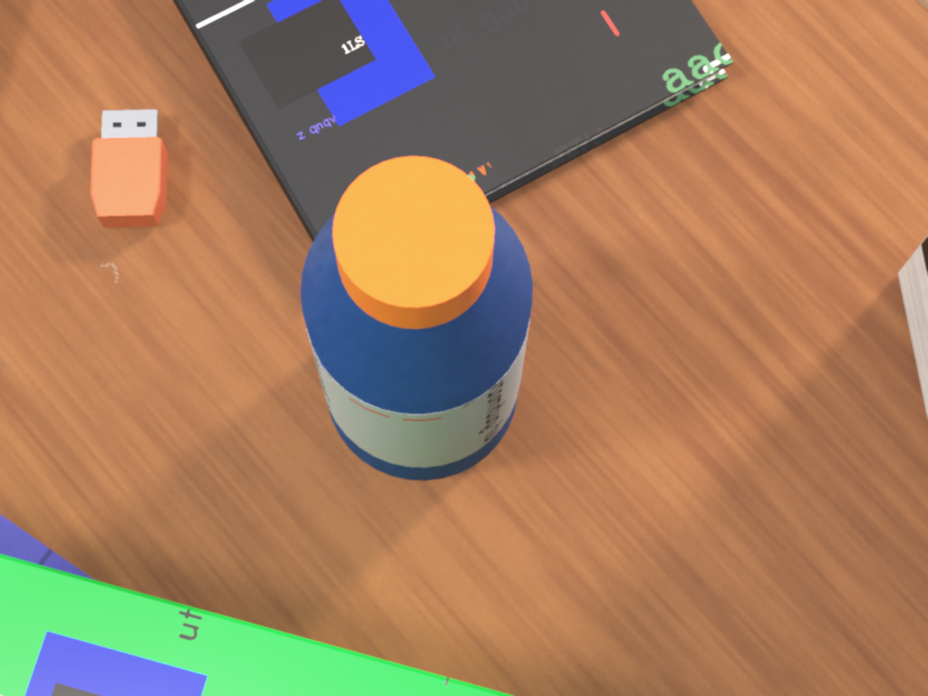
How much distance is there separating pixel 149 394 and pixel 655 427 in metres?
0.125

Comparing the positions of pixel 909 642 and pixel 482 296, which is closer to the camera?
pixel 482 296

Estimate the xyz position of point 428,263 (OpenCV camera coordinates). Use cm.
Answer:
(-0.7, -1.6, 30.3)

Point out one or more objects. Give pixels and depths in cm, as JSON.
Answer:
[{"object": "plug", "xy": [129, 169], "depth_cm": 41.3}]

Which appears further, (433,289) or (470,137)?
(470,137)

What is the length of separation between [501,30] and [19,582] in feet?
0.616

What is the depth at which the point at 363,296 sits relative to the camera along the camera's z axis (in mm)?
305

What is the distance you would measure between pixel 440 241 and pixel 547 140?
0.396 feet

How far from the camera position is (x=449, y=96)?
0.421m

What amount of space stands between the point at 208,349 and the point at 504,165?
87 mm

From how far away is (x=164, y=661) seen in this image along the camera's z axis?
332 millimetres

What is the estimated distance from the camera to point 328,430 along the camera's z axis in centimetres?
40.5

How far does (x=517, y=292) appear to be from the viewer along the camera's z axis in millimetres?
330

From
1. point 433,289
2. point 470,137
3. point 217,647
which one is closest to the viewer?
point 433,289

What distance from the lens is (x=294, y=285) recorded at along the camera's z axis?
416mm

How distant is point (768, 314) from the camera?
41.5 centimetres

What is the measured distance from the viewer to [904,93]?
1.420ft

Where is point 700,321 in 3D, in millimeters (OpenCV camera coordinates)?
(59, -7, 414)
